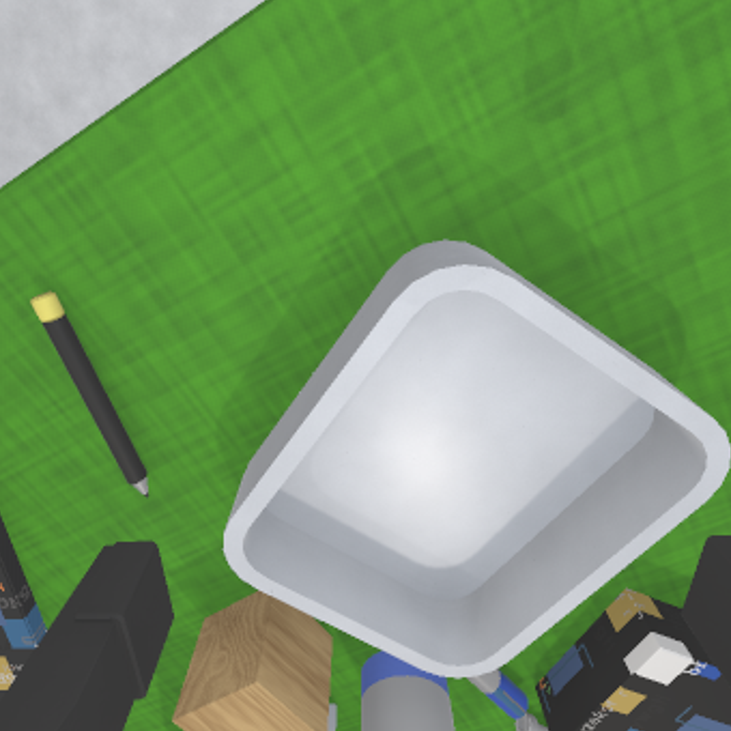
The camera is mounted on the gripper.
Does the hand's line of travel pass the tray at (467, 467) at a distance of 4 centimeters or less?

no

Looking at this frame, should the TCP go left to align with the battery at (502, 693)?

no

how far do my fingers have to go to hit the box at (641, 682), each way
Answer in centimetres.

right 11.9 centimeters / down 14.8 centimeters / forward 7.2 centimeters

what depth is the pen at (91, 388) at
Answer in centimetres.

~20.1 centimeters

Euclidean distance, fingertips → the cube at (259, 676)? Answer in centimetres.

~15.2 centimeters

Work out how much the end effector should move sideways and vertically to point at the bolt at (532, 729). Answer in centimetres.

right 8.7 centimeters / down 22.5 centimeters

